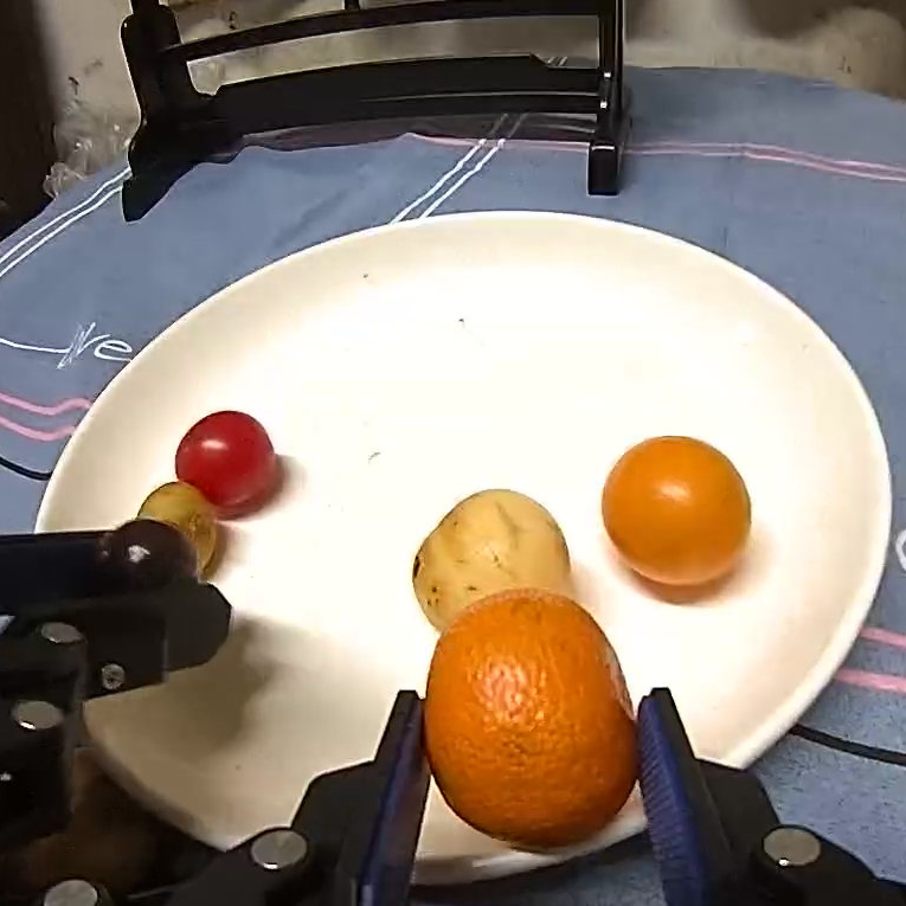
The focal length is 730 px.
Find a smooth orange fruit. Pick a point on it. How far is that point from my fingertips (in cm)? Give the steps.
Where the fingertips would meet: at (545, 728), depth ≈ 12.9 cm
Smooth orange fruit: at (525, 702), depth ≈ 10.6 cm
Ahead = object depth − fingertip depth = 10.6 − 12.9 = -2.3 cm
Right of the fingertips ≈ -0.3 cm
Down from the fingertips ≈ -1.1 cm
Total distance = √(ahead² + right² + down²) = √((-2.3)² + (-0.3)² + (-1.1)²) = 2.6 cm
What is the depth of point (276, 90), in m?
0.431
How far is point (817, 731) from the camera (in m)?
0.164
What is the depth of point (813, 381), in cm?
21.2
